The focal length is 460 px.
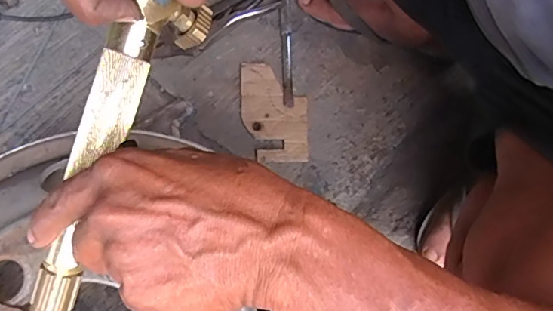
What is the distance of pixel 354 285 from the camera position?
0.645 ft

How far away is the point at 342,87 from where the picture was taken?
683 millimetres

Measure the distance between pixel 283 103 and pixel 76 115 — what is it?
0.289m

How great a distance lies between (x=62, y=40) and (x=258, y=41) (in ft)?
0.940

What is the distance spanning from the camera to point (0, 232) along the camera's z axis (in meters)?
0.377

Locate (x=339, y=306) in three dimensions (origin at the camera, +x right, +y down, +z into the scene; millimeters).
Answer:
(26, 64, 196)

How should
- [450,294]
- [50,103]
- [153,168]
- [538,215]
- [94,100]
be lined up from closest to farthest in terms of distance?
[450,294], [153,168], [94,100], [538,215], [50,103]

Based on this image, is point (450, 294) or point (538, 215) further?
point (538, 215)

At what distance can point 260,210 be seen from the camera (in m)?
0.207

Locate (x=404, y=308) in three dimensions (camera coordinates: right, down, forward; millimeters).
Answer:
(52, 62, 190)

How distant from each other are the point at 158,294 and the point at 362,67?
22.23 inches

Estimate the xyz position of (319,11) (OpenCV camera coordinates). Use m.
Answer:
(0.062, -0.209, 0.689)

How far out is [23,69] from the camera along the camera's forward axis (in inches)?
25.49

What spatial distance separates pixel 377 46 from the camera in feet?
2.339

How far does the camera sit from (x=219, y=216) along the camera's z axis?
0.202 m

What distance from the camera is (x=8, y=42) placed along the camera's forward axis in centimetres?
65.9

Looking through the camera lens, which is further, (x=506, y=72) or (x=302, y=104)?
(x=302, y=104)

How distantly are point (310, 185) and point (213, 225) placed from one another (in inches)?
17.26

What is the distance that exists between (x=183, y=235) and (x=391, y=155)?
0.504 m

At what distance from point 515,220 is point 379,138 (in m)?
0.382

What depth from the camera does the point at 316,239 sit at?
20.3 cm

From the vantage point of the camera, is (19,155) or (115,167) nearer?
(115,167)

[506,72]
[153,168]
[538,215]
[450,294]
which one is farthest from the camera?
[506,72]
